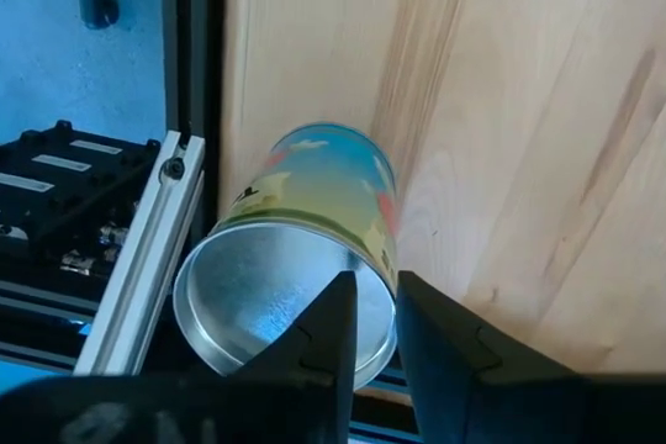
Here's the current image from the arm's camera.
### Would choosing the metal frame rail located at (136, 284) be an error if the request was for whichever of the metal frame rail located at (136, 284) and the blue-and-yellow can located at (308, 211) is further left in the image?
no

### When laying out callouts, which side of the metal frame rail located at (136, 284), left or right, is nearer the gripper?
right

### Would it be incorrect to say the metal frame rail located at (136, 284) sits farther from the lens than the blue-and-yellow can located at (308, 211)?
no

